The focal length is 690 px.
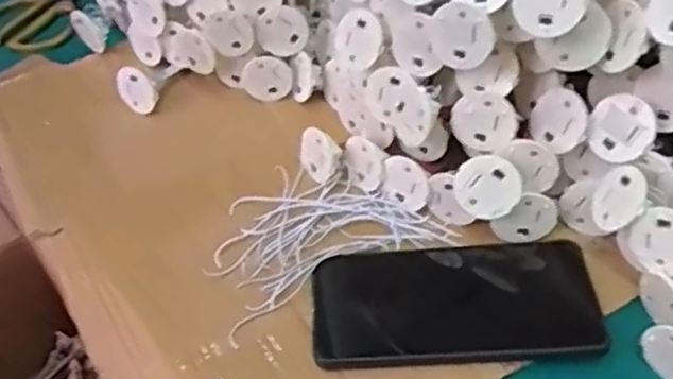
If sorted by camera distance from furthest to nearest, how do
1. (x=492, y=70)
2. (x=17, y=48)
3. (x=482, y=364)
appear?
(x=17, y=48) → (x=492, y=70) → (x=482, y=364)

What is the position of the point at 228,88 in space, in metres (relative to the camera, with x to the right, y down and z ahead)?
(-0.091, -0.084, 0.582)

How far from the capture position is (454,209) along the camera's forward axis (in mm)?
459

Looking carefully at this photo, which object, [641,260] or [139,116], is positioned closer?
[641,260]

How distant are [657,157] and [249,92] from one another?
0.30 metres

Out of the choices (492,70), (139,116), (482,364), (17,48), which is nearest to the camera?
(482,364)

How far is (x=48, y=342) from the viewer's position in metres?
1.18

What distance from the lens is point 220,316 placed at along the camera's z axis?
0.42 meters

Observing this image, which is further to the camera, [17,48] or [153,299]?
[17,48]

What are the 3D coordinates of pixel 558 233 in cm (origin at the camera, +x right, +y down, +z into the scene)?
(13.9, 2.8, 44.9)

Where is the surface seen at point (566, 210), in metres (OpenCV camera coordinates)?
(0.146, 0.014, 0.456)

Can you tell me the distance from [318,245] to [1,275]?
0.80 metres

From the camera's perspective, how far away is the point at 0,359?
1.15m

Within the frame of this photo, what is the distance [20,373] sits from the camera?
3.881ft

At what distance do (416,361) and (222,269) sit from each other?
0.14 metres

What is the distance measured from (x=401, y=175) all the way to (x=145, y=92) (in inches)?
8.74

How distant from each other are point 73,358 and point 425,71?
0.97m

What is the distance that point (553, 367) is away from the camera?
408 mm

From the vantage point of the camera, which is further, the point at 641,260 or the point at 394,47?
the point at 394,47

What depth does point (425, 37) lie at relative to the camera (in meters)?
0.43

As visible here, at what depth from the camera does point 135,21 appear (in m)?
0.58

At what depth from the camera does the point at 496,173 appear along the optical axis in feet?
1.39

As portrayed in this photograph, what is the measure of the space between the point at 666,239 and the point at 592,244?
0.05 meters
